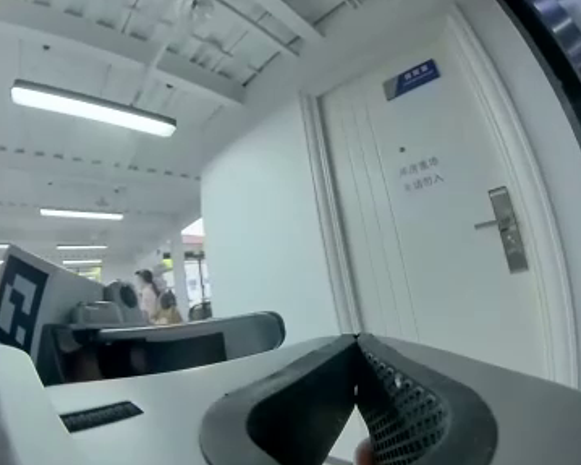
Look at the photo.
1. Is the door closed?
Yes, the door is closed.
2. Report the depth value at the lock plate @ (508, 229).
2.2 ft
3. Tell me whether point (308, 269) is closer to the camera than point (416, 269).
No
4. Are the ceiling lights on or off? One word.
On
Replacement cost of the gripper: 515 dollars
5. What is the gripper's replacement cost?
The gripper's replacement cost is 515 dollars.
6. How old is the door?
The photo doesn't show how old the door is.
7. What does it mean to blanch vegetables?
Boil briefly, then cool in ice water
